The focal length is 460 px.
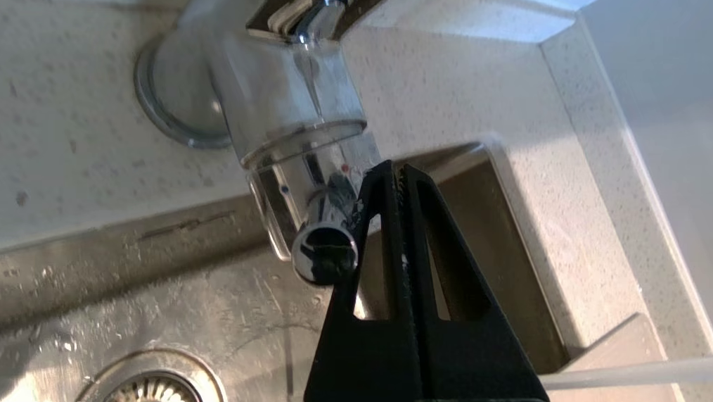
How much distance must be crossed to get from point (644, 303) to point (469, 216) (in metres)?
0.245

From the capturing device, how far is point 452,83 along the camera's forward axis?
1.163ft

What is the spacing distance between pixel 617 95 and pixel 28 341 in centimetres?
54.8

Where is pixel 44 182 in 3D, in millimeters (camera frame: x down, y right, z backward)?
(-6, -109, -159)

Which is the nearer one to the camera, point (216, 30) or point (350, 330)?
point (350, 330)

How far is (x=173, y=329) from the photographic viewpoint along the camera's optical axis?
37.9cm

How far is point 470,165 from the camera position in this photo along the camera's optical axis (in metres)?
0.382

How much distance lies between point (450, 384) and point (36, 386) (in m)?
0.348

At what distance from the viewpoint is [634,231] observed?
476 mm

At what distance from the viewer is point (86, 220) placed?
0.543ft

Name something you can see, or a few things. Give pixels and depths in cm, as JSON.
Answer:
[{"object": "tap", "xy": [290, 90], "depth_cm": 14.3}]

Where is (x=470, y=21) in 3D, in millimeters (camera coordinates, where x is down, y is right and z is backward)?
(-144, 91, -366)

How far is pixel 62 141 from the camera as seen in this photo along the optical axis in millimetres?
165

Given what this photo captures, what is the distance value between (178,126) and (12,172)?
0.059 meters

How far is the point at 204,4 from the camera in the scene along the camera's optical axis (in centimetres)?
15.2

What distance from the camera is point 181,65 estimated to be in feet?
0.562

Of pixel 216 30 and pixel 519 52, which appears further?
pixel 519 52

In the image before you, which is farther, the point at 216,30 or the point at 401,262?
the point at 216,30
